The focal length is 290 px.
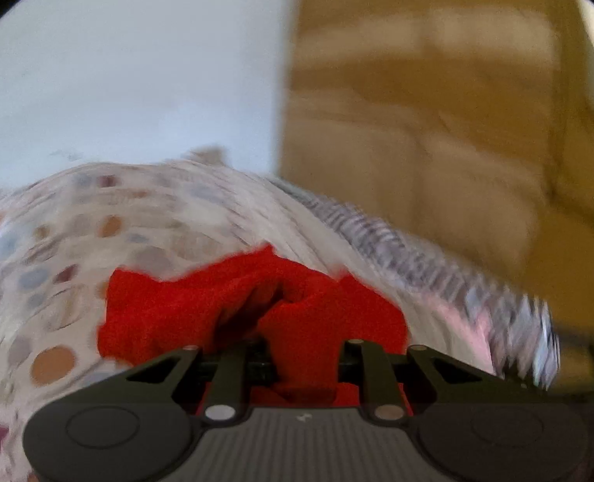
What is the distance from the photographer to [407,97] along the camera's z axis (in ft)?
2.584

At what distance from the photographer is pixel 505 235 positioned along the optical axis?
59.1cm

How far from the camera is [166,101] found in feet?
3.796

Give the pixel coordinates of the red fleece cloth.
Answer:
(208, 312)

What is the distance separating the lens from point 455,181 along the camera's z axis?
2.311 feet

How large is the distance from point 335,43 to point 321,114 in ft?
1.121

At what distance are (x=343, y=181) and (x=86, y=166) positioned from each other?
90.8 centimetres

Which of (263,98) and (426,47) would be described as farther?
(263,98)

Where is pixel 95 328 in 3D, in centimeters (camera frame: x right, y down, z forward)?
(-23.5, 9.6, 26.3)

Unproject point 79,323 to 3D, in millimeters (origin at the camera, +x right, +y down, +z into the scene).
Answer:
(-262, 93, 262)

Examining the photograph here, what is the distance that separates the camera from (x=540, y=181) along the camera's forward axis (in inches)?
19.18

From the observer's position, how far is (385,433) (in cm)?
4.8

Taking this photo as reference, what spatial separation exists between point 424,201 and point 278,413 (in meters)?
0.863

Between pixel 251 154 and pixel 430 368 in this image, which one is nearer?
pixel 430 368

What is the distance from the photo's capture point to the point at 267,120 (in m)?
1.448

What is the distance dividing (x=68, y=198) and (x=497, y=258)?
1005 mm

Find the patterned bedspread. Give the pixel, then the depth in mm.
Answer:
(60, 238), 393 mm

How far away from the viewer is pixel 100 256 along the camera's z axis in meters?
0.376
